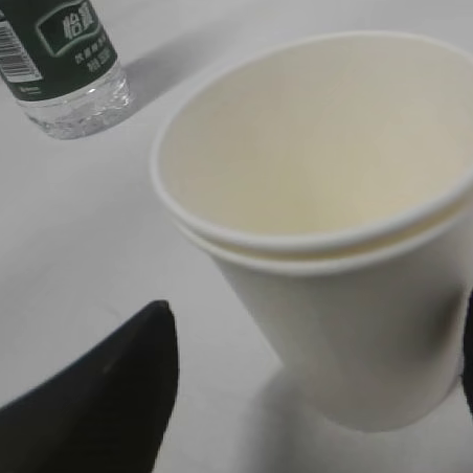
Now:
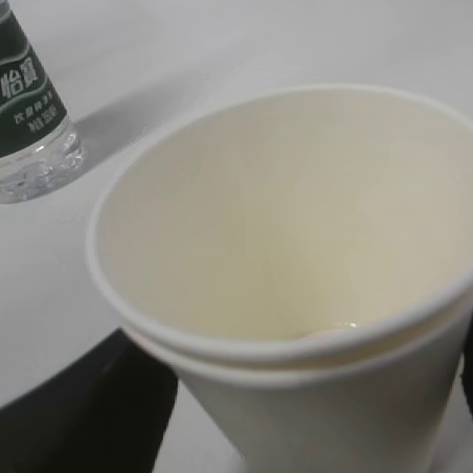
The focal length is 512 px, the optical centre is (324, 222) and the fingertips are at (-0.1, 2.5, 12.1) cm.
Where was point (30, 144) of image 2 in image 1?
[87, 84]
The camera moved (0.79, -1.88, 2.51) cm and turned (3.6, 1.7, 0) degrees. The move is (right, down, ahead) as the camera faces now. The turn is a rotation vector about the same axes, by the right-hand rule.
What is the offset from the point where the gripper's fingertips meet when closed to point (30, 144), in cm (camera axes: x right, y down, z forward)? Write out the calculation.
In image 1: (87, 84)
Lens distortion: small
Without the rotation = (87, 84) rotated by (-3.6, -1.7, 0) degrees = (72, 116)
Shift in x = 72 - 30 = 42 px
Pixels from centre = 72 - 324 = -252 px
Depth = (focal length * move right - pixels from centre * move ahead) / shift = (512 * 0.79 - (-252) * 2.51) / 42 = (404.48 - (-632.52)) / 42 = 1037 / 42 = 24.7 cm
Right of the camera ≈ -14.0 cm
Down from the camera ≈ -3.7 cm
From the fingertips = (right, down, depth) - fingertips = (-14.0, -3.7, 24.7) - (-0.1, 2.5, 12.1) = (-13.9, -6.2, 12.6) cm
Would the fingertips close on that exact spot? no
